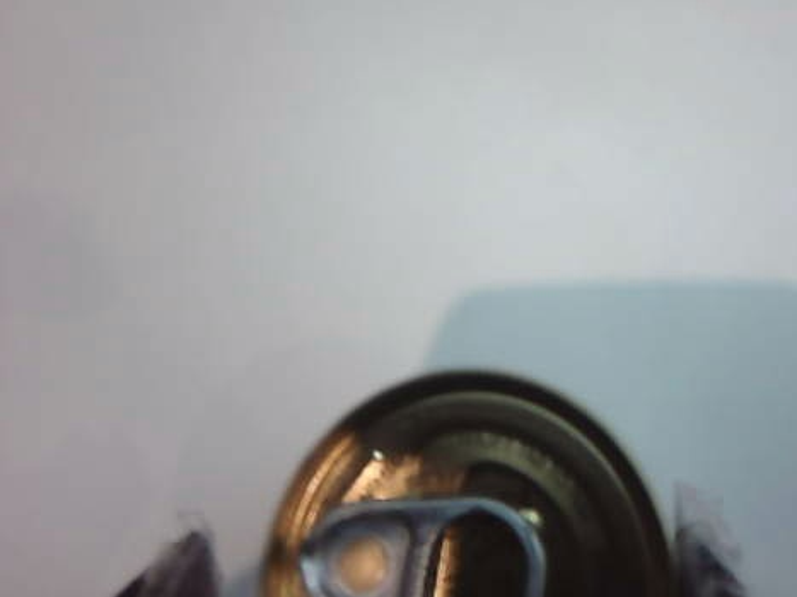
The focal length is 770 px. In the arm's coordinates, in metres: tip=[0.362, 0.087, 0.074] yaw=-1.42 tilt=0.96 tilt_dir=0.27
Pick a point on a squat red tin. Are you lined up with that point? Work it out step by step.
Squat red tin: pixel (468, 522)
Spot straight below the gripper: (455, 543)
Offset right in the picture: about 0.002 m
Offset up in the picture: about 0.003 m
Picture right, in the arm's axes = (cos(yaw), sin(yaw)) = (cos(-1.42), sin(-1.42)) = (0.150, -0.989)
Picture up, in the arm's axes = (-sin(yaw), cos(yaw)) = (0.989, 0.150)
Move = offset right * picture right + offset up * picture up = 0.002 * (0.150, -0.989) + 0.003 * (0.989, 0.150) = (0.003, -0.002) m
Goal = tip + move = (0.362, 0.087) + (0.003, -0.002) = (0.365, 0.085) m
Distance to move = sqrt(0.003^2 + (-0.002)^2) = 0.004 m
Lined up (within 0.02 m)? 0.004 < 0.02, so yes
